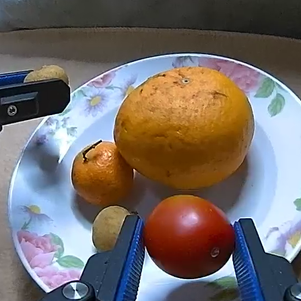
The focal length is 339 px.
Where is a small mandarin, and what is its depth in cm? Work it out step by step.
Location: (102, 172)
Opposite edges: (81, 150), (122, 203)
Span in pixels = sqrt((122 - 81)**2 + (203 - 150)**2) = 67 px
Physical span ~ 3.7 cm
Distance = focal length * physical span / span in pixels = 339 * 3.7 / 67 = 18.7 cm
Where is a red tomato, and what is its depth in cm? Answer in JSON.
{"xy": [188, 236], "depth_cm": 10.7}
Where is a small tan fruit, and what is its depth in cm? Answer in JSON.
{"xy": [109, 227], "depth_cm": 16.4}
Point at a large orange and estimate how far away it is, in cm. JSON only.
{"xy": [183, 126], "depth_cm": 15.5}
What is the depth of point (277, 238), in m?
0.145
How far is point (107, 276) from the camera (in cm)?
8.5
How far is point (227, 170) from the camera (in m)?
0.168
